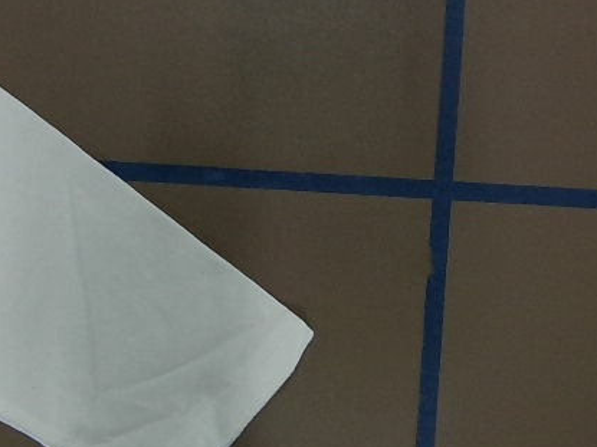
**Question:** depth from camera for point [253, 20]
[centimeters] Roughly is fine. Return JSON.
**Answer:** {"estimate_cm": 36}

**Question:** Depth to point [78, 429], please. [centimeters] Roughly is fine. Return JSON.
**Answer:** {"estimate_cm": 35}

**Question:** What depth does the camera see point [239, 52] at? [centimeters] Roughly is fine. Return JSON.
**Answer:** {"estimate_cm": 36}

**Question:** What depth does the camera see point [294, 229] at? [centimeters] Roughly is fine. Return JSON.
**Answer:** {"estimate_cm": 36}

**Question:** How far into the scene is point [384, 395], counting from the camera? [centimeters] Roughly is fine. Return JSON.
**Answer:** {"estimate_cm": 35}

**Question:** Find the real distance, not the image one, between point [78, 429] and point [384, 395]. [centimeters] Roughly is fine. Return JSON.
**Answer:** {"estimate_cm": 16}

